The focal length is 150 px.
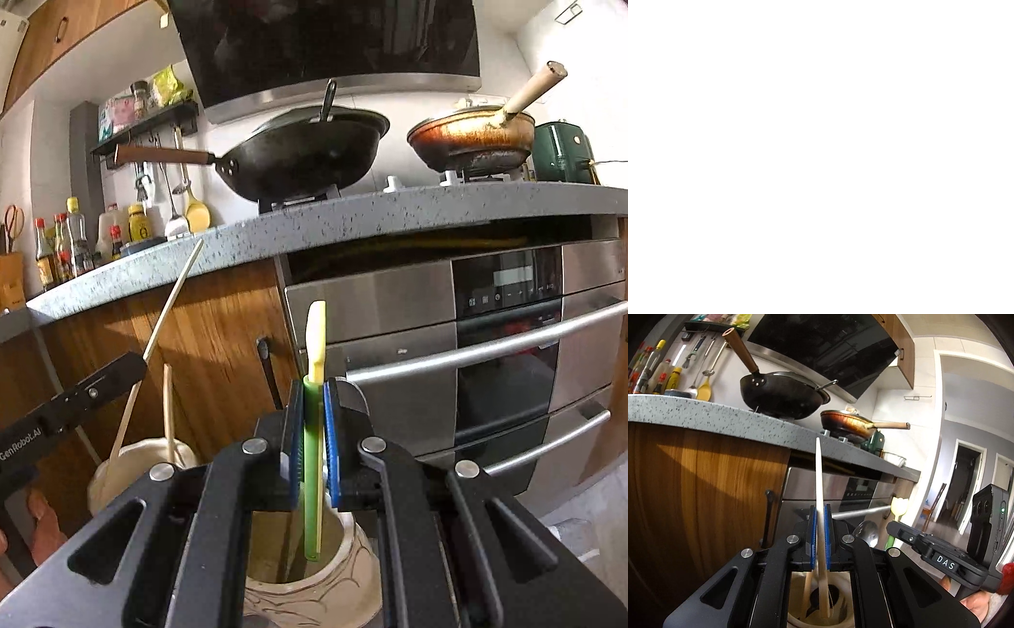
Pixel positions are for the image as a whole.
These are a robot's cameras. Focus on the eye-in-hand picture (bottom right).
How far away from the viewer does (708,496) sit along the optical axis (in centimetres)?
21.3

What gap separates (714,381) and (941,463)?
13.130ft

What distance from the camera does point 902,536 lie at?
147 millimetres

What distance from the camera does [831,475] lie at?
15.42 inches

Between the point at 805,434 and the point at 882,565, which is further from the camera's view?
the point at 805,434

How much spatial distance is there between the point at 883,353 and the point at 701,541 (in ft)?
4.345

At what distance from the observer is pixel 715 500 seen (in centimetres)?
22.4

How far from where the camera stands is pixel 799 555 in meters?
0.071

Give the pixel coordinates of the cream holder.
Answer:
[796, 621]

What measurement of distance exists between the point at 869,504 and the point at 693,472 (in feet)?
1.933

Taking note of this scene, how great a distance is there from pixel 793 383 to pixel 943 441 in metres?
3.792

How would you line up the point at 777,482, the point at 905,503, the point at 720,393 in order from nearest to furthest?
the point at 905,503 → the point at 777,482 → the point at 720,393

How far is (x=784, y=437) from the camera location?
0.250 metres

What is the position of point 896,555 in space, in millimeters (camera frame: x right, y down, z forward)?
(41, 44, 64)

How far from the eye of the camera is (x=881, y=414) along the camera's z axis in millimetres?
1247

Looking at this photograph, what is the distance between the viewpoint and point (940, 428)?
0.820 m

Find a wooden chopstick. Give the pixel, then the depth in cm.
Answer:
[820, 497], 13.9 cm

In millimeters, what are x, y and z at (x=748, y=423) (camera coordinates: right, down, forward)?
(-113, -79, 204)

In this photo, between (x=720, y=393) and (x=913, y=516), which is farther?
(x=913, y=516)
